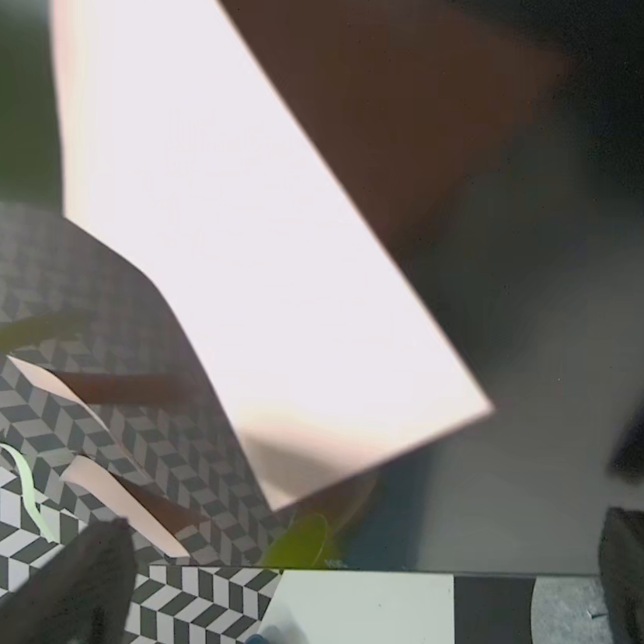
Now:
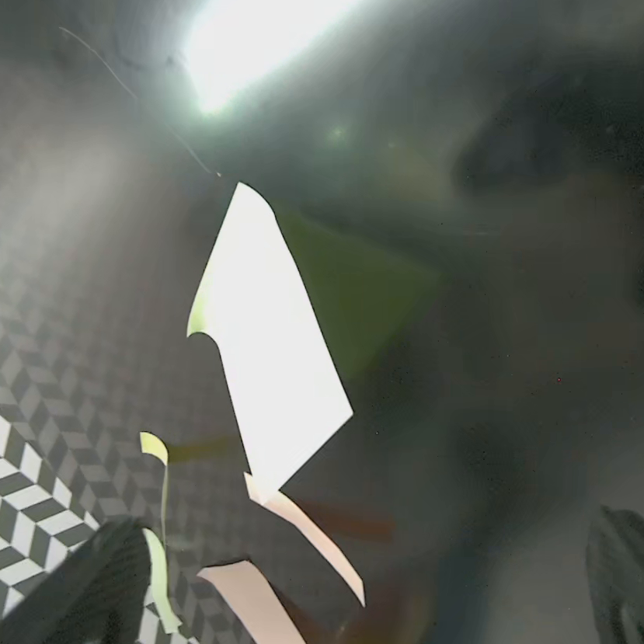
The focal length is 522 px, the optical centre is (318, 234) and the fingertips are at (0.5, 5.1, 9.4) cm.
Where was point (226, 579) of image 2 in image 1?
[86, 478]
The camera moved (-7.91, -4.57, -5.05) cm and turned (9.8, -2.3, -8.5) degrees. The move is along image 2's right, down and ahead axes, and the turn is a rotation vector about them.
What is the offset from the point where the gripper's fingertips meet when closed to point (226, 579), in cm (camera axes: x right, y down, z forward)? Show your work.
Match in image 1: (86, 478)
Lens distortion: small
With the camera's turn undone = (86, 478) rotated by (-9.8, 2.3, 8.5) degrees = (47, 551)
Parallax in x = 47 - 226 = -179 px
Pixels from centre = 47 - 318 = -271 px
Depth = (focal length · move right - pixels from centre · move ahead) / parallax = (522 · (-7.91) - (-271) · (-5.05)) / (-179) = (-4129.02 - 1368.55) / (-179) = -5497.57 / (-179) = 30.7 cm
Right of the camera ≈ -5.5 cm
Down from the camera ≈ 19.0 cm
Offset = (right, down, depth) - fingertips = (-5.5, 19.0, 30.7) - (0.5, 5.1, 9.4) = (-6.0, 13.9, 21.3) cm
Would closing now pinch that exact spot? no
